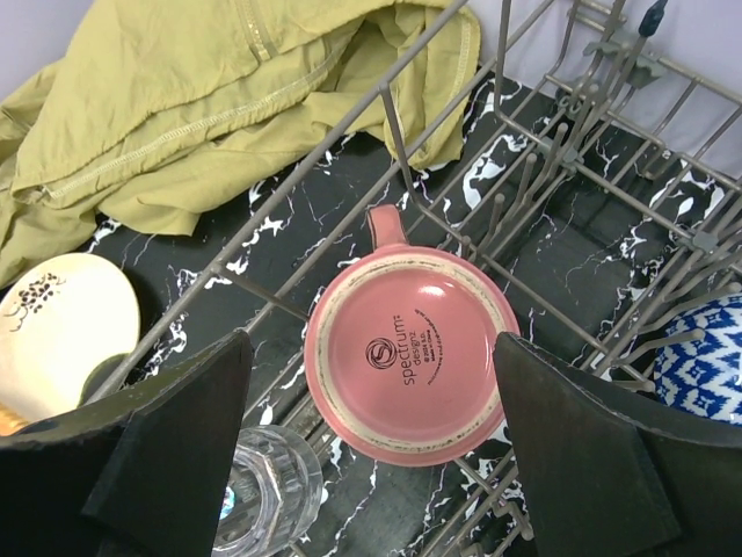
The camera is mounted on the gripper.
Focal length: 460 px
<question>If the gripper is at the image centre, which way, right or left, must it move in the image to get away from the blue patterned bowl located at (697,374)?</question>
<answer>Left</answer>
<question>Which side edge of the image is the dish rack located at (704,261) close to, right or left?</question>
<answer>Right</answer>
